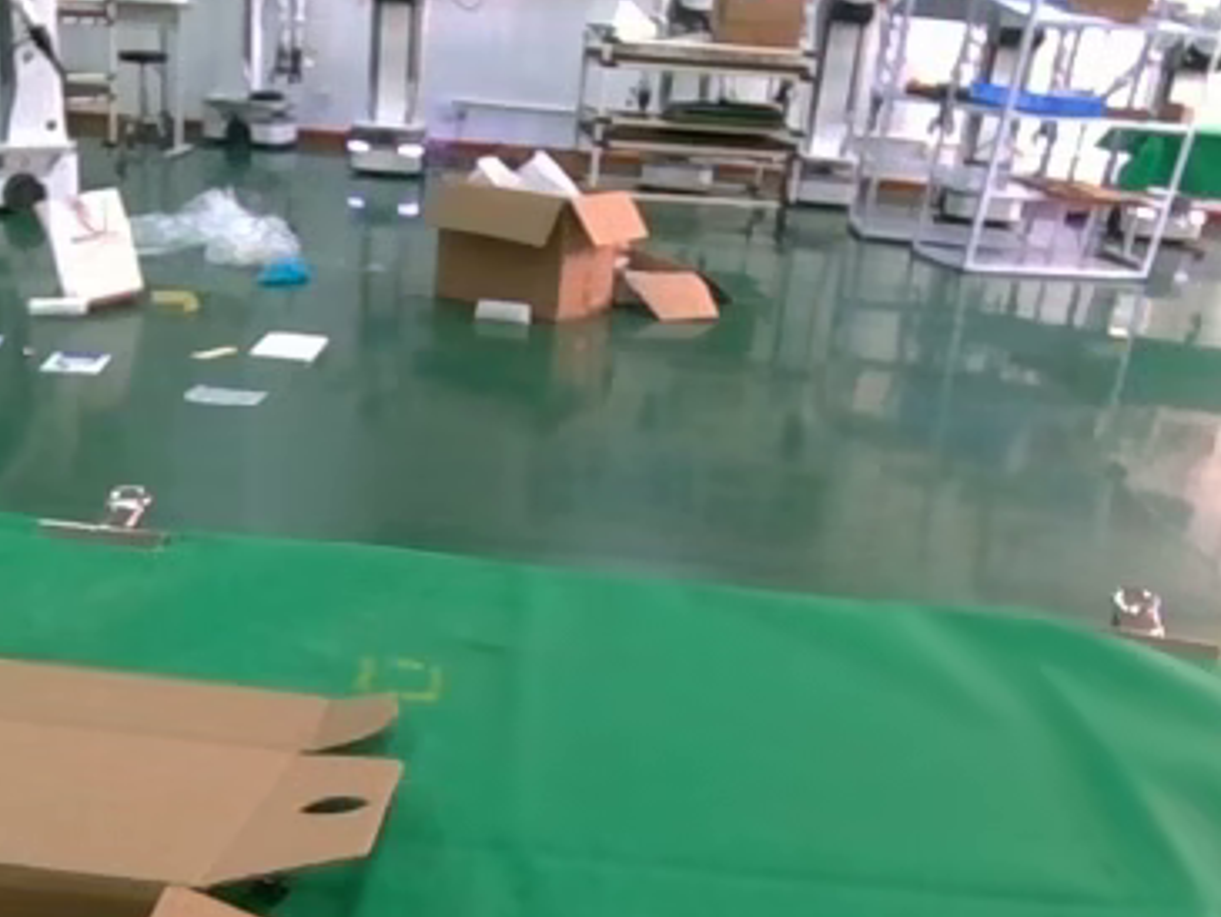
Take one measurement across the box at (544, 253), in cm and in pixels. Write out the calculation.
Real span ~ 56.1 cm
Edge pixels: (440, 244), (616, 260)
Span in pixels = sqrt((616 - 440)**2 + (260 - 244)**2) = 177 px
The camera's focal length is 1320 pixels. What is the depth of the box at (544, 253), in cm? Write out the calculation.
Depth = focal length * real span / span in pixels = 1320 * 56.1 / 177 = 418.4 cm
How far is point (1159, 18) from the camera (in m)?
4.531
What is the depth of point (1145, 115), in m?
4.685
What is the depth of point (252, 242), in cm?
451.2
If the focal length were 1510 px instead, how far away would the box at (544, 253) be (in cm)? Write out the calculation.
Depth = focal length * real span / span in pixels = 1510 * 56.1 / 177 = 478.6 cm
